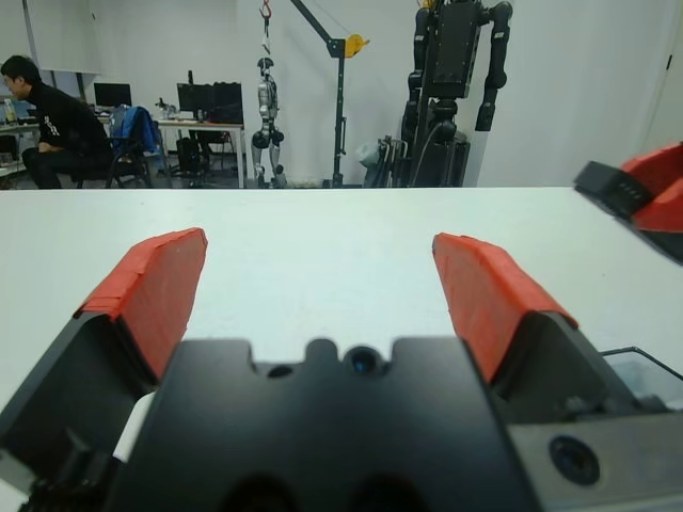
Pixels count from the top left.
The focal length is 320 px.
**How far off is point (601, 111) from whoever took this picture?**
About 2.35 meters.

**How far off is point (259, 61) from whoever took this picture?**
About 2.31 meters.

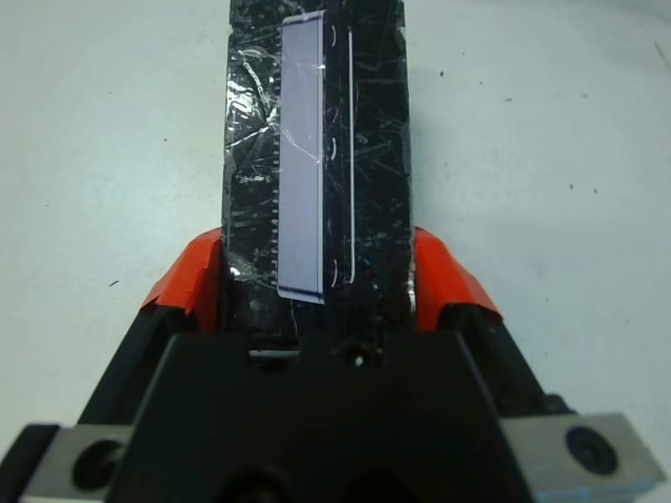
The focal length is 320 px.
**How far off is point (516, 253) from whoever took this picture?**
About 0.11 meters.

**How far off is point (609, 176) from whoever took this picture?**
About 0.12 meters.

